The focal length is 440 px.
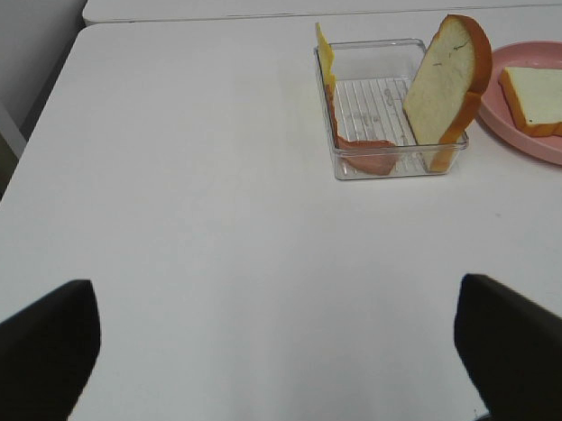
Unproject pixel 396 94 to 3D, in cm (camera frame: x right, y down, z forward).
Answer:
(14.7, -14.8, 56.3)

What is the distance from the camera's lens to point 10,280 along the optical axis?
0.41 metres

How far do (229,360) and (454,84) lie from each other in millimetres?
323

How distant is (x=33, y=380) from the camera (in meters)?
0.09

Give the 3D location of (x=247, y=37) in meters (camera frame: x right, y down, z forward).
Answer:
(-0.049, -0.255, 0.647)

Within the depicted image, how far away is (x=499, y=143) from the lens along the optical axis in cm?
50.6

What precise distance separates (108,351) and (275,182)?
0.734ft

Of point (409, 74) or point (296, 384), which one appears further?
point (409, 74)

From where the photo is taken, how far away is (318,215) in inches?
17.61

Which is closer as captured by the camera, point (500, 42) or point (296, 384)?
point (296, 384)

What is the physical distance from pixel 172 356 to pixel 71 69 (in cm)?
43.9

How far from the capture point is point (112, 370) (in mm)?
356

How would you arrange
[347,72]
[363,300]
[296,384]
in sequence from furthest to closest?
[347,72], [363,300], [296,384]

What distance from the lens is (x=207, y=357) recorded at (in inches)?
14.24

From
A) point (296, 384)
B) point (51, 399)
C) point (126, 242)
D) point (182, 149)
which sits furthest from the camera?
point (182, 149)

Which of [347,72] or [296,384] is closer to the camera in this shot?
[296,384]

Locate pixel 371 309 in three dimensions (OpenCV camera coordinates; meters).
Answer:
(0.077, 0.084, 0.385)

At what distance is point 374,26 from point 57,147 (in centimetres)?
46.9

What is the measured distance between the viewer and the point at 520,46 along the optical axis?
57.3cm

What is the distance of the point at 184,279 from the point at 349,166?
0.670 feet

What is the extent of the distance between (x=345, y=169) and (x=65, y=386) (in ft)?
1.30

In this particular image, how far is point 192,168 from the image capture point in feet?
1.60

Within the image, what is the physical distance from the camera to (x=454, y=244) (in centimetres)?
42.4
